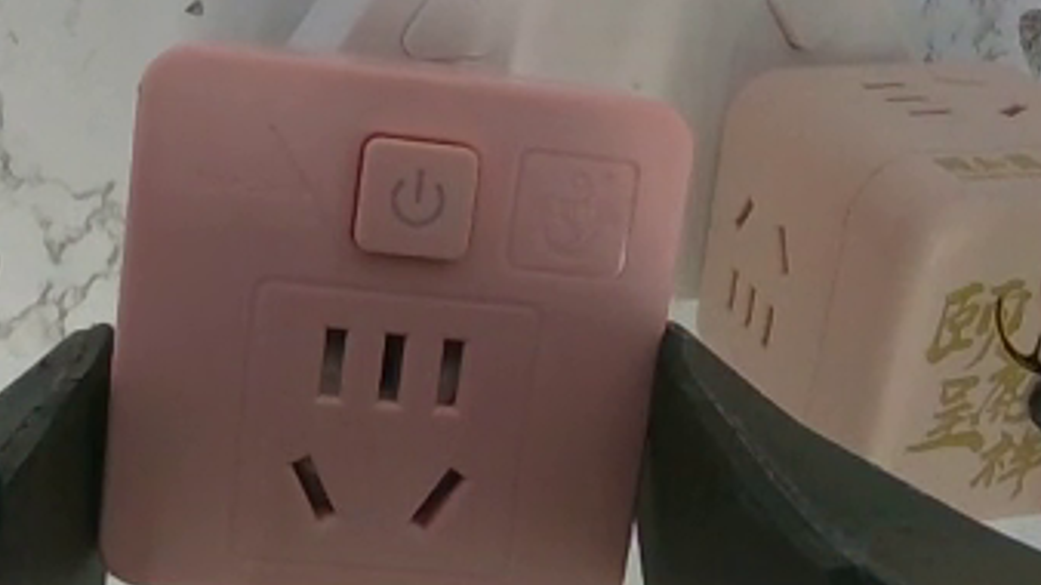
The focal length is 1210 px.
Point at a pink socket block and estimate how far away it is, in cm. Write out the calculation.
Pixel: (395, 290)
Edges: (122, 310), (655, 359)
Span in the image = √((655 - 122)² + (359 - 310)²) = 535 px
True span ≈ 5.7 cm
Distance = focal length · true span / span in the image = 1210 · 5.7 / 535 = 12.9 cm
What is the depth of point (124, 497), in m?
0.127
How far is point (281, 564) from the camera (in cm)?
13.0
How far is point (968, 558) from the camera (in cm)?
7.9
